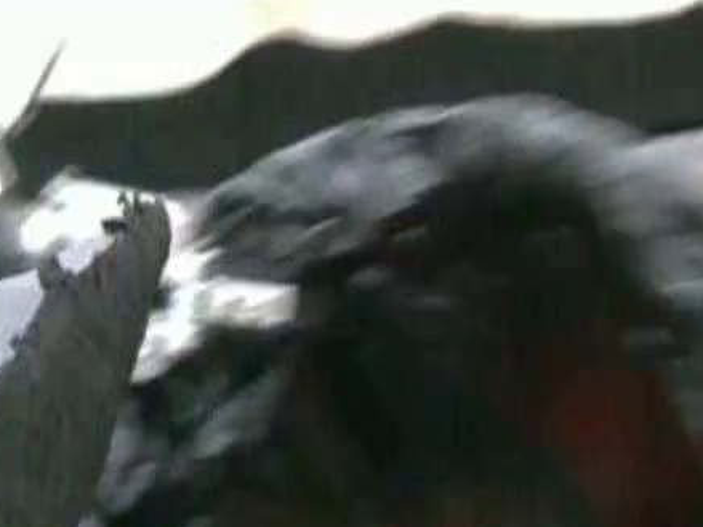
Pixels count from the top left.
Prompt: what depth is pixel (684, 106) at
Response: 31.4 inches.

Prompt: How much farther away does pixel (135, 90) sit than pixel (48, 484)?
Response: By about 21.8 inches.

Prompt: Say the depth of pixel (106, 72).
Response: Estimated at 23.1 inches.

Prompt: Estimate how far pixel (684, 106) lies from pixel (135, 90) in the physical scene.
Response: Just about 21.6 inches.

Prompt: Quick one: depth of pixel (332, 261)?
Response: 11.1 inches.

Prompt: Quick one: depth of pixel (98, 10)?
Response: The depth is 21.9 inches.

